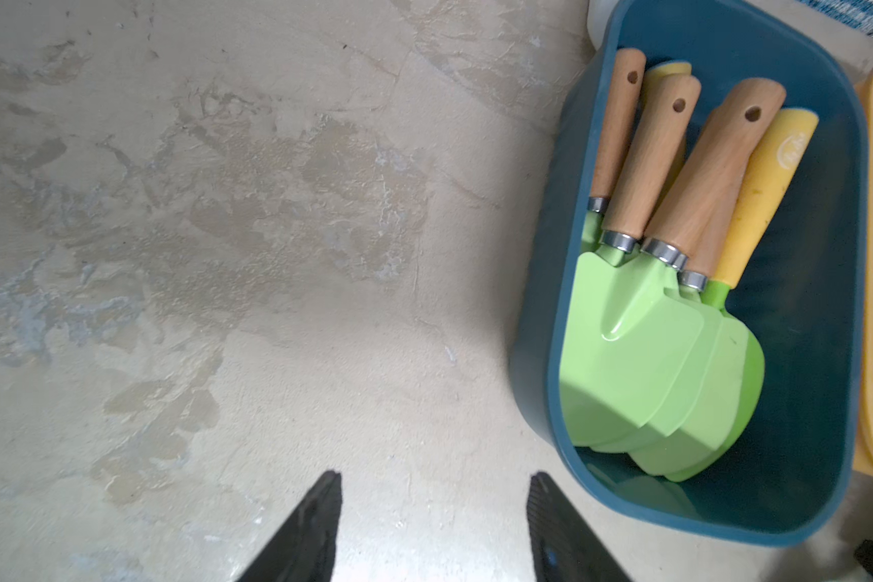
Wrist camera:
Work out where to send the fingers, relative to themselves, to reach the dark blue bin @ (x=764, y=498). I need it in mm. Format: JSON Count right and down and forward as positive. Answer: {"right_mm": 160, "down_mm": 71, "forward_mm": 45}
